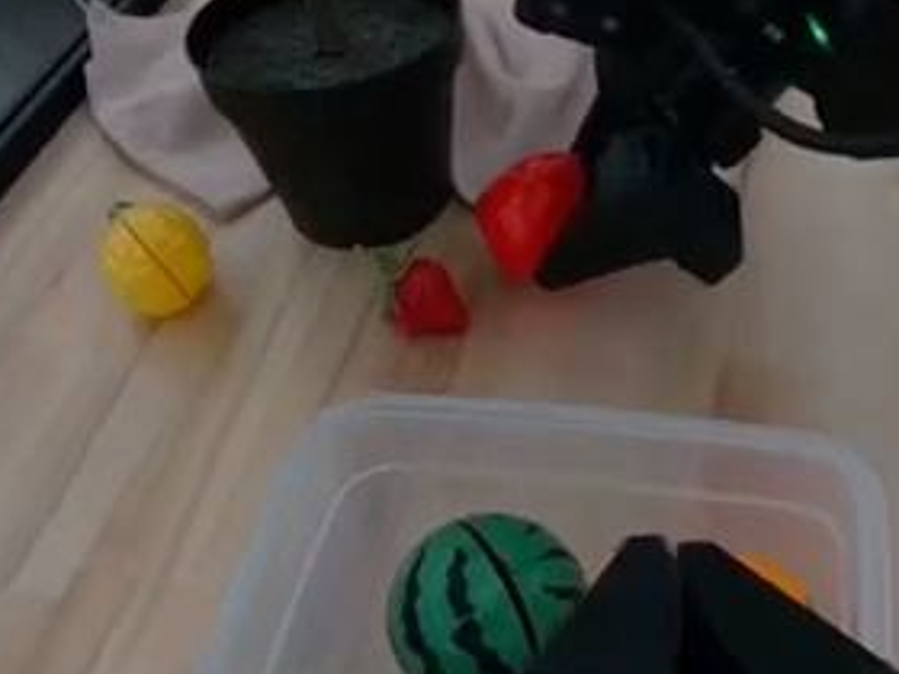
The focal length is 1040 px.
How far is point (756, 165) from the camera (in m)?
0.526
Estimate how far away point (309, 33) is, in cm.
46.8
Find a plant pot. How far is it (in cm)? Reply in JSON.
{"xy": [351, 139], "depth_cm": 44.2}
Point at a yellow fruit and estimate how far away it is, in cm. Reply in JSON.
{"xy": [158, 248], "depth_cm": 45.5}
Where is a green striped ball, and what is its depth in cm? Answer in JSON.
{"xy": [486, 592], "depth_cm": 30.8}
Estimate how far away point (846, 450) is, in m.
0.298
